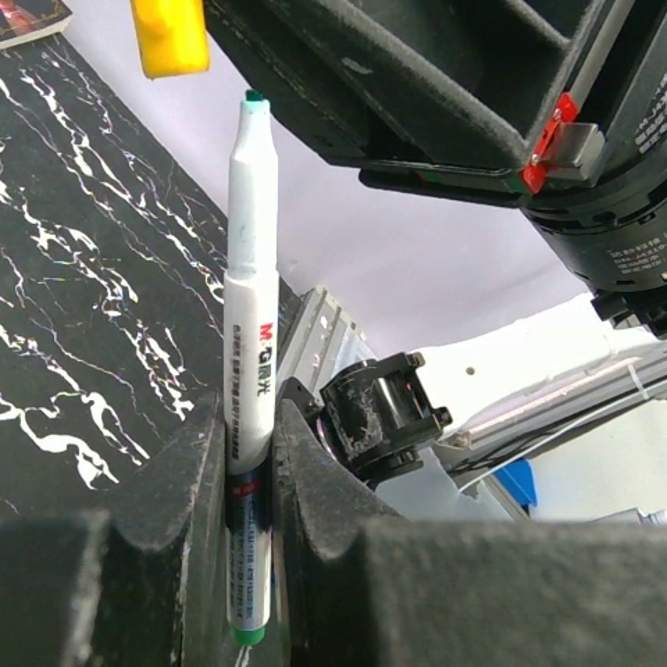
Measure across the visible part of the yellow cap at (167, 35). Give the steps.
Real span ≈ 1.0 cm
Endpoints: (137, 40), (205, 31)
Span in pixels = √((205 - 137)² + (40 - 31)²) = 69 px
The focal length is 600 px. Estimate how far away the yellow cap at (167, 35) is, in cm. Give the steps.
Distance = focal length · real span / span in pixels = 600 · 1.0 / 69 = 8.7 cm
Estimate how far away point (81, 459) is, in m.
0.381
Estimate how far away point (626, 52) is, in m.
0.122
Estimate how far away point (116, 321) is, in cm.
46.6
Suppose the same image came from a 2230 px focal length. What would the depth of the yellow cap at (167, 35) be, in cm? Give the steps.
Distance = focal length · real span / span in pixels = 2230 · 1.0 / 69 = 32.3 cm
